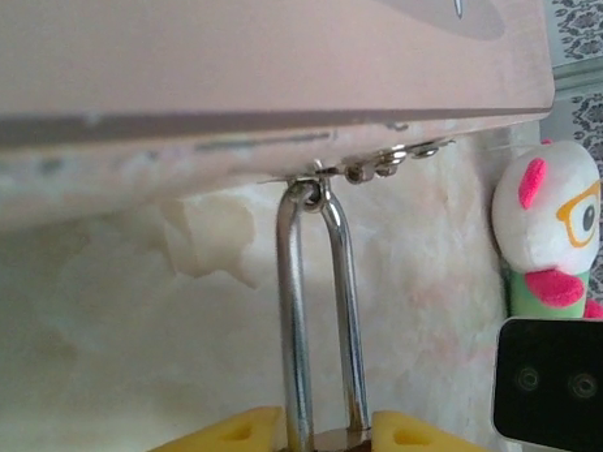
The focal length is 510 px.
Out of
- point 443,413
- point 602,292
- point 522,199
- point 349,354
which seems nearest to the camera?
point 349,354

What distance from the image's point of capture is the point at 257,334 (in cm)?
16.7

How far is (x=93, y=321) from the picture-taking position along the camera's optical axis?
11.9 centimetres

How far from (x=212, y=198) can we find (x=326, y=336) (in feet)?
0.26

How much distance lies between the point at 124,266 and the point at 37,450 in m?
0.04

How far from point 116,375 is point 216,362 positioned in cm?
3.5

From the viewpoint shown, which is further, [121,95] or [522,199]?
[522,199]

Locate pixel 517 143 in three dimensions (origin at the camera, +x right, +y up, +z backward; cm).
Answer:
(23.7, 9.0, -55.6)

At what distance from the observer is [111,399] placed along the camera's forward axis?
0.397ft

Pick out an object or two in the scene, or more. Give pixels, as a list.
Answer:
- pink rectangular tin (225, 26)

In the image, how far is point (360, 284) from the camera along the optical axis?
0.23 m

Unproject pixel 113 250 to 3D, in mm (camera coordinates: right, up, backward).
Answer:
(-45, -6, -126)

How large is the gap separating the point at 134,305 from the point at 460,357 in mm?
266

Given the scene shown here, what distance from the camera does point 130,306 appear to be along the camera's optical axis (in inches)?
5.05

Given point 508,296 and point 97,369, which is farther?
point 508,296

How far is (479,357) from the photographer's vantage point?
14.84 inches

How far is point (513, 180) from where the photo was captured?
0.40m

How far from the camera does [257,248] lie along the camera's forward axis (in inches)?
6.75
